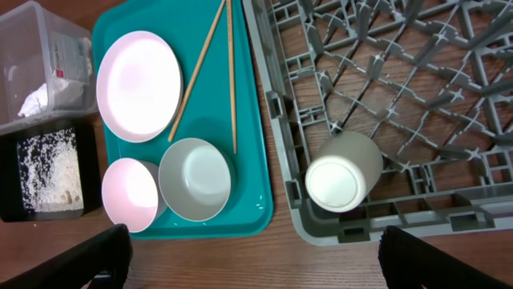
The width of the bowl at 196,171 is 11.6 cm.
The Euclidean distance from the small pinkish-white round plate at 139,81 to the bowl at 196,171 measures 19.1 cm.
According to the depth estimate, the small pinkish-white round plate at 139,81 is 45.4 cm from the camera.
